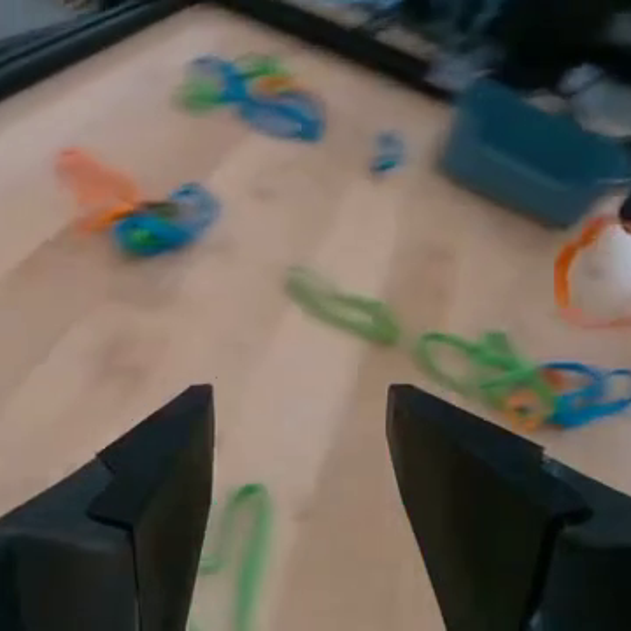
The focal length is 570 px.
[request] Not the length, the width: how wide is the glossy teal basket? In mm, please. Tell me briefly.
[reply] roughly 133 mm
